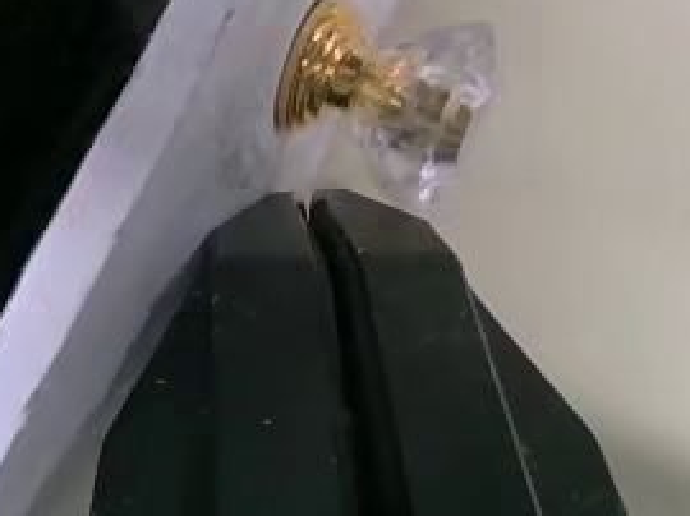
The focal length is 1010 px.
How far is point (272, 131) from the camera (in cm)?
8.9
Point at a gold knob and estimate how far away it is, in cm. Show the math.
Location: (415, 95)
Edges: (296, 40), (474, 124)
Size in pixels = √((474 - 296)² + (124 - 40)²) = 197 px
Actual size ≈ 1.8 cm
Depth = focal length × actual size / size in pixels = 1010 × 1.8 / 197 = 9.2 cm
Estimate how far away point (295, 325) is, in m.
0.071
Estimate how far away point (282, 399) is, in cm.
6.4
